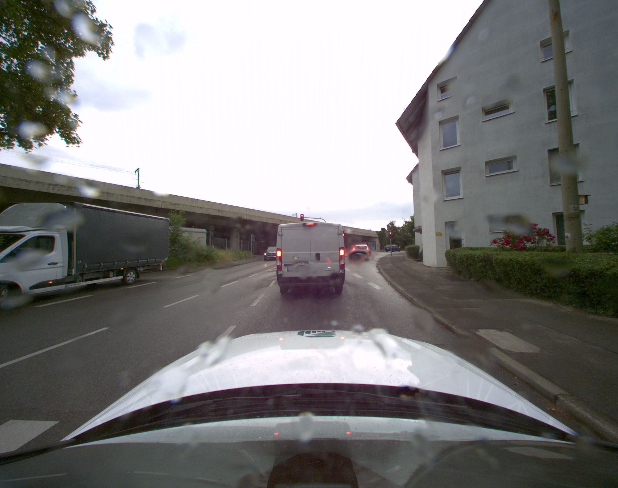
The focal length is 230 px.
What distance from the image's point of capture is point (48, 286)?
7293 millimetres

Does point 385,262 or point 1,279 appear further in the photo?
point 385,262

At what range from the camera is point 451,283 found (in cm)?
789

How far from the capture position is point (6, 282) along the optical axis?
6.48 meters

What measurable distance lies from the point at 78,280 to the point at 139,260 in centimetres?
234

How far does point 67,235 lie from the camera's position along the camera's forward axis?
7.82m

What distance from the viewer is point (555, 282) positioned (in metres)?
4.96

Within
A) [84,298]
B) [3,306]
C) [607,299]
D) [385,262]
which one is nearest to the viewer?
[607,299]

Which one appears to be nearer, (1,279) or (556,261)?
(556,261)

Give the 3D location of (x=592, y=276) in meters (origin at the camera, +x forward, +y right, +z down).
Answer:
(4.16, 5.03, 0.60)

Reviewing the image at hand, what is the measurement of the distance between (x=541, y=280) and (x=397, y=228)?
76500mm

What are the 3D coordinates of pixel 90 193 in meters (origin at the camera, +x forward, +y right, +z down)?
(21.93, -21.12, -4.57)

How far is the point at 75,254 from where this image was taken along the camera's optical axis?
26.2ft

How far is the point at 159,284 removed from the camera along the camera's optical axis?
1013 cm

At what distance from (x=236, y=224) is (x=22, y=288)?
30.6 m

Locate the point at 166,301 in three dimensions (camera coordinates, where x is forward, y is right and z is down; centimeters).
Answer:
(698, -444, 176)

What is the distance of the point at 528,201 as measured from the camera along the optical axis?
10.3 m

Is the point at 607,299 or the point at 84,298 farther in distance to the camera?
the point at 84,298

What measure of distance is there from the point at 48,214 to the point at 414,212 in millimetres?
27761

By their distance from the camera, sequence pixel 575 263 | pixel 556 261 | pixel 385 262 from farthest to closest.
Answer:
pixel 385 262
pixel 556 261
pixel 575 263

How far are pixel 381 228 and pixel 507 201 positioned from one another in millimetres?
65157

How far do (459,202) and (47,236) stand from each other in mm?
16647

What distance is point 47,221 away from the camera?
743 centimetres
